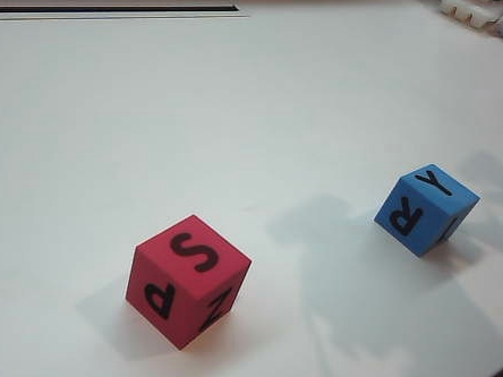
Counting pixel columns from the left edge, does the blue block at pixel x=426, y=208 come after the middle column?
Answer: yes
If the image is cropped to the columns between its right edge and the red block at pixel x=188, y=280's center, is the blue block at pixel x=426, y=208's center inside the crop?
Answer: yes
